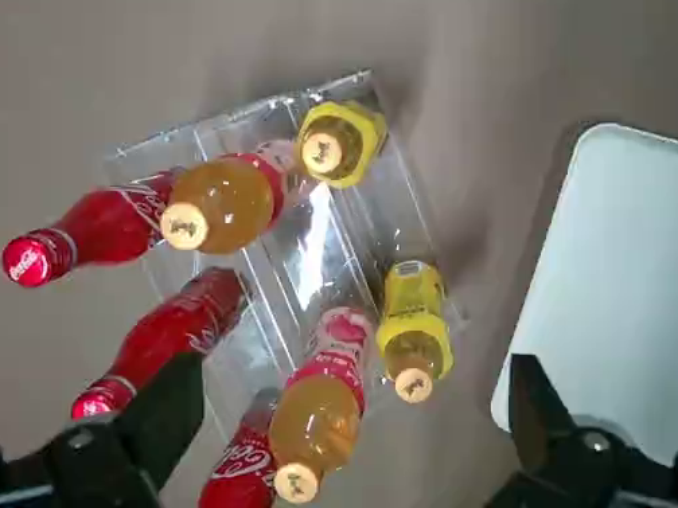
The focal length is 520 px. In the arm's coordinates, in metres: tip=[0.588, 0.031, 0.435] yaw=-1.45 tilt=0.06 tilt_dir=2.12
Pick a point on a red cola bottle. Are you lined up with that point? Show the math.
Red cola bottle: at (201, 313)
Spot straight below the gripper: (406, 180)
Error right in the picture ≈ -0.149 m
Error up in the picture ≈ -0.078 m
Picture right, in the arm's axes = (cos(yaw), sin(yaw)) = (cos(-1.45), sin(-1.45)) = (0.121, -0.993)
Picture up, in the arm's axes = (-sin(yaw), cos(yaw)) = (0.993, 0.121)
Move = error right * picture right + error up * picture up = -0.149 * (0.121, -0.993) + (-0.078) * (0.993, 0.121) = (-0.095, 0.139) m
New position = tip + move = (0.588, 0.031) + (-0.095, 0.139) = (0.493, 0.170) m
Length of the move = sqrt((-0.095)^2 + 0.139^2) = 0.168 m
Lined up (within 0.02 m)? 0.168 >= 0.02, so no
